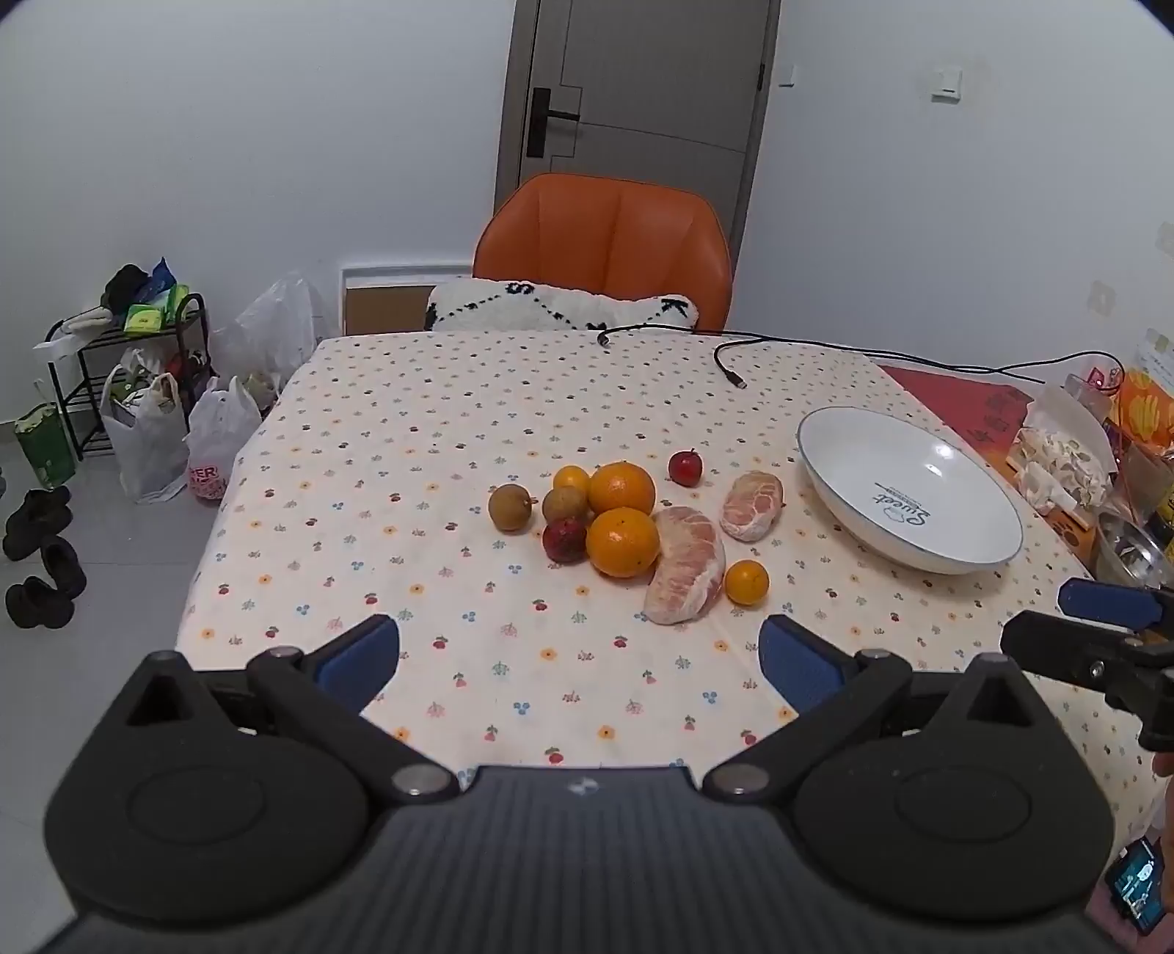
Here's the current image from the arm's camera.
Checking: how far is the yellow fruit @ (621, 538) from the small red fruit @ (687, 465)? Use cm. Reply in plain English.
11.4 cm or so.
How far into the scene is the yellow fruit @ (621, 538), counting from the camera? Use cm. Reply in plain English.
I'd say 29.2 cm.
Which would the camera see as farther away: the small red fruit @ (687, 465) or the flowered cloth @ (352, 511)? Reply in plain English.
The small red fruit.
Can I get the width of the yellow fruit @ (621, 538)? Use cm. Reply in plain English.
Probably around 4.0 cm.
